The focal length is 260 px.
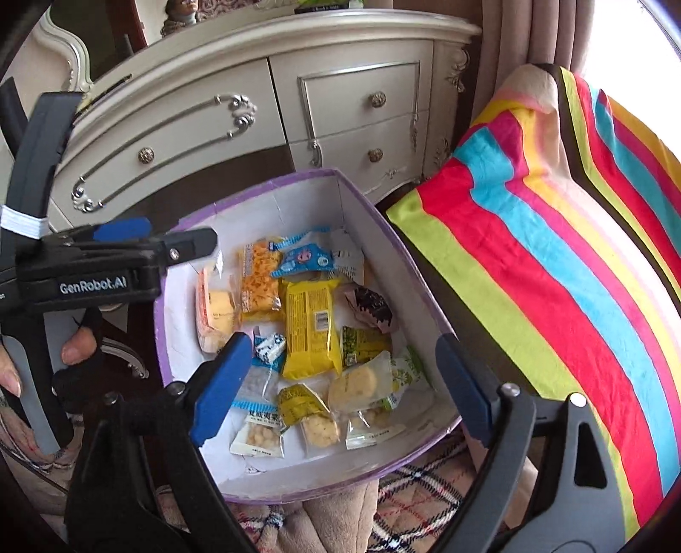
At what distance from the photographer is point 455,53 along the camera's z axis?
31.4cm

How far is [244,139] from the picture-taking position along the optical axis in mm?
355

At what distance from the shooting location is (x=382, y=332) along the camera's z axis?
0.288 m

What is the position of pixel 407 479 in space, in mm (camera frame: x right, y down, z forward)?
(58, 193, 174)

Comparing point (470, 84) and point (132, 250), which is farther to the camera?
point (470, 84)

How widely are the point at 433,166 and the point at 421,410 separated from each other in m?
0.492

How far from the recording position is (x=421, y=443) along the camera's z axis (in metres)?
0.154

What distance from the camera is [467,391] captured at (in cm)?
7.6

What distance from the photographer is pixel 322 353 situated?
26.1 cm

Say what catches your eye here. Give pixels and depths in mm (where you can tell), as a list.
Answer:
- striped blanket [553, 264]: 223 mm
- cream dresser [238, 128]: 338 mm
- clear-wrapped cake [217, 313]
- small blue packet [304, 260]: 322 mm
- purple-rimmed box [383, 221]: 253 mm
- orange cracker pack [260, 277]: 321 mm

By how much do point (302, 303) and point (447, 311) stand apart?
159 millimetres

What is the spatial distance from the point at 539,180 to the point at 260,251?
42.3 centimetres

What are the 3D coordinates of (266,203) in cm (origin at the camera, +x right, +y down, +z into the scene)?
(-10.0, -8.3, 33.0)

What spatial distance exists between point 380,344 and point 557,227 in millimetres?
270

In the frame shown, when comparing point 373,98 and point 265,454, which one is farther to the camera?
point 373,98

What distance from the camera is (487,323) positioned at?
20.2 centimetres

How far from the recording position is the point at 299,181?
1.052 feet

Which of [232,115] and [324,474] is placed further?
[232,115]
